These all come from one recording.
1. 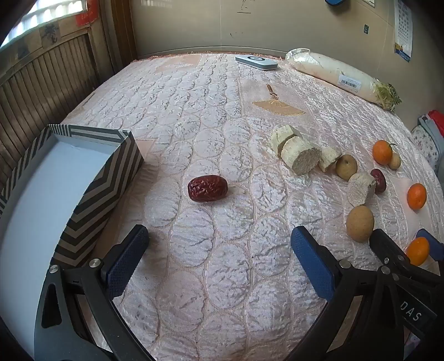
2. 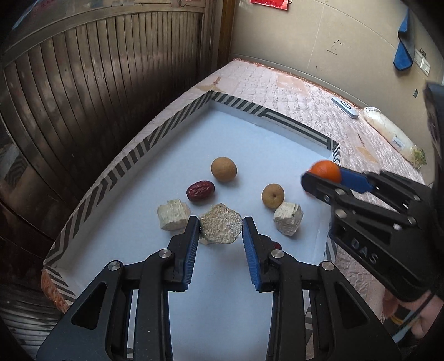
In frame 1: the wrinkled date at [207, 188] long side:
29 mm
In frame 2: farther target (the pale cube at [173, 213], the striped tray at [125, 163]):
The striped tray
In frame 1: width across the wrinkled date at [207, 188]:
19 mm
